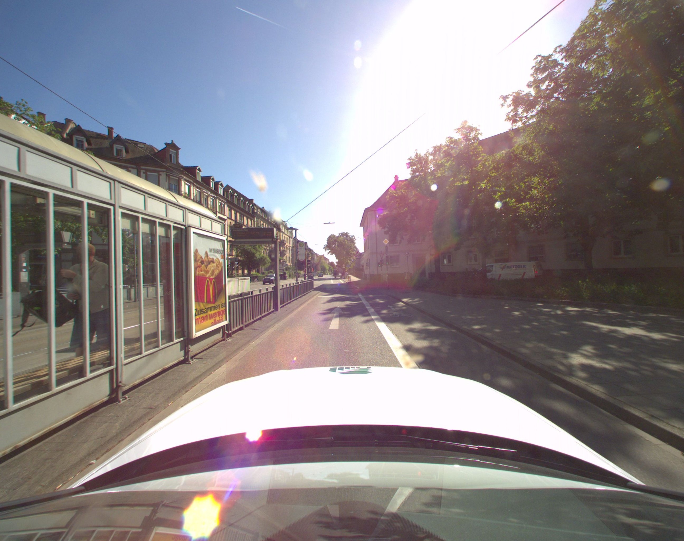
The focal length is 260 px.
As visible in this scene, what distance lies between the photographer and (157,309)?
3.62 m

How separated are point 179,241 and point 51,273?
2045 mm

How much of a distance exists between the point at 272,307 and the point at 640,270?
28.7 meters

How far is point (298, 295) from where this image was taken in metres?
14.1

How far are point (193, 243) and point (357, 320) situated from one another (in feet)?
17.4

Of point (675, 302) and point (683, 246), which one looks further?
point (683, 246)

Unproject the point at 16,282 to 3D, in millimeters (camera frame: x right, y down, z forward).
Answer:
(-2679, 107, 2076)

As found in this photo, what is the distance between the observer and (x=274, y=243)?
390 inches

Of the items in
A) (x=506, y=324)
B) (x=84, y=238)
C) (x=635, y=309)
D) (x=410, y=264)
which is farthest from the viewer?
(x=410, y=264)

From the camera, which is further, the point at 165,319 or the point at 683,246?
the point at 683,246

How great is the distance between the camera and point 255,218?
64.5 m

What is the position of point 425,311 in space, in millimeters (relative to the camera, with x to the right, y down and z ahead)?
(2910, 1534, 9481)

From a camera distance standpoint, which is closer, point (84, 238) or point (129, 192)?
point (84, 238)

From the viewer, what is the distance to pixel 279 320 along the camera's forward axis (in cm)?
810

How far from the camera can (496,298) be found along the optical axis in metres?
11.0

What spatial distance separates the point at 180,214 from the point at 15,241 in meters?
2.22

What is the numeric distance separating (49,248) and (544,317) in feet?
30.5

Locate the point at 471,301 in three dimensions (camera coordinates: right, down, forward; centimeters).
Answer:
(519, 134, 1060)

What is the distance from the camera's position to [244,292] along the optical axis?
676 centimetres

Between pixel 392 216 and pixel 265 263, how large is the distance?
105ft

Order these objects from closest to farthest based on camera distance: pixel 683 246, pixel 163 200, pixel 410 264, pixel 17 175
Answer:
pixel 17 175 → pixel 163 200 → pixel 683 246 → pixel 410 264

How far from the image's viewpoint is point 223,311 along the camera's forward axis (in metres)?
5.46

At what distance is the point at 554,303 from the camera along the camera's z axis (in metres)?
8.96
